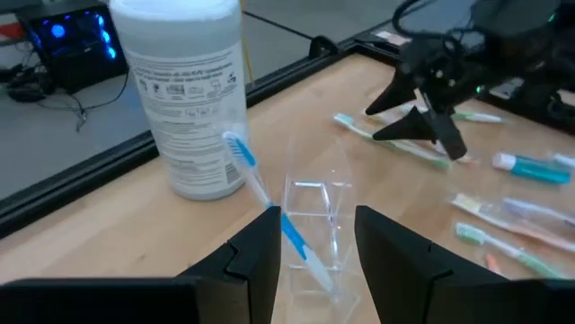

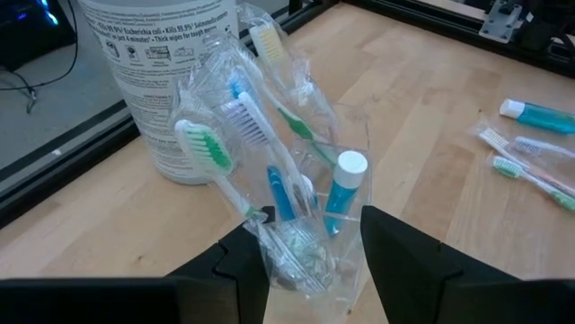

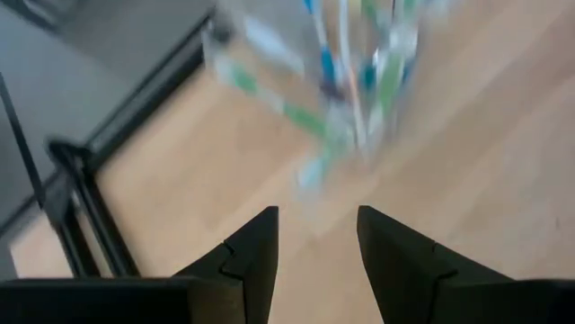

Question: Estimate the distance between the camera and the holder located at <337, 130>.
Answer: around 34.1 cm

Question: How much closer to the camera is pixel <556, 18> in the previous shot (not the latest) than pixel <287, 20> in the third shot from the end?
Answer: 266.7 cm

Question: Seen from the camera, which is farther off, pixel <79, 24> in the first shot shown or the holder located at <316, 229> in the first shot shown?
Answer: pixel <79, 24> in the first shot shown

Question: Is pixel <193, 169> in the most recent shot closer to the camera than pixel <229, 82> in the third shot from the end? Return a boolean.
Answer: false

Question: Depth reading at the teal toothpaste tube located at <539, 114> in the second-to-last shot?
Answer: around 38.6 cm

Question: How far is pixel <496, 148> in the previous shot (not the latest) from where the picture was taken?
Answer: around 36.3 cm

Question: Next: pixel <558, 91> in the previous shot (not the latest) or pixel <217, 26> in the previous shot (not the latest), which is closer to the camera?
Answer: pixel <217, 26> in the previous shot (not the latest)

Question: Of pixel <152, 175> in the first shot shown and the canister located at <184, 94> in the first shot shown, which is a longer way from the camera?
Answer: pixel <152, 175> in the first shot shown

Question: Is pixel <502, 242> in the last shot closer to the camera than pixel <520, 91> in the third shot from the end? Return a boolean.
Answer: true

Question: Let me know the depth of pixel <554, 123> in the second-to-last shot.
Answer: around 38.2 cm

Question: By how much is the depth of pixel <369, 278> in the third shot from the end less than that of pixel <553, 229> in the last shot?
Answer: 16.1 cm

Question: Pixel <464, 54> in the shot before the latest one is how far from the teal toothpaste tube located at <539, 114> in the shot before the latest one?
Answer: around 17.8 cm

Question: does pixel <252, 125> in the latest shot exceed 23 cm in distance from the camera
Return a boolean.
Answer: true

